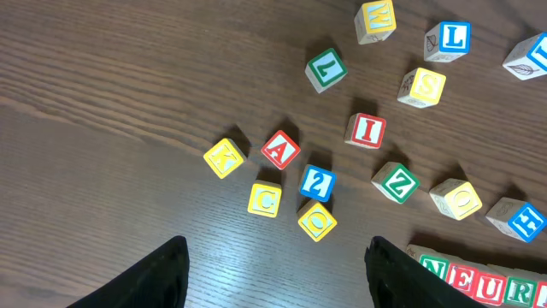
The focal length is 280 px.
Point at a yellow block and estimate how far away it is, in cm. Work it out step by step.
Position in the image: (225, 157)
Edges: (211, 168), (237, 147)
Span in the image = √((237 − 211)² + (168 − 147)²) = 33 px
True span ≈ 3.3 cm
Distance = focal length × true span / span in the image = 280 × 3.3 / 33 = 28.0 cm
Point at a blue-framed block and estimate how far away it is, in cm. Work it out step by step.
Position in the image: (312, 192)
Edges: (302, 178), (331, 188)
Span in the image = √((331 − 302)² + (188 − 178)²) = 31 px
True span ≈ 3.1 cm
Distance = focal length × true span / span in the image = 280 × 3.1 / 31 = 28.0 cm
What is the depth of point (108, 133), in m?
0.31
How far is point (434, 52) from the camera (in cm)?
28.0
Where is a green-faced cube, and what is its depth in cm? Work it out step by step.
Position in the image: (326, 68)
Edges: (309, 80), (340, 60)
Span in the image = √((340 − 309)² + (80 − 60)²) = 37 px
True span ≈ 3.6 cm
Distance = focal length × true span / span in the image = 280 × 3.6 / 37 = 27.2 cm
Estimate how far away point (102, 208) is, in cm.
30.9
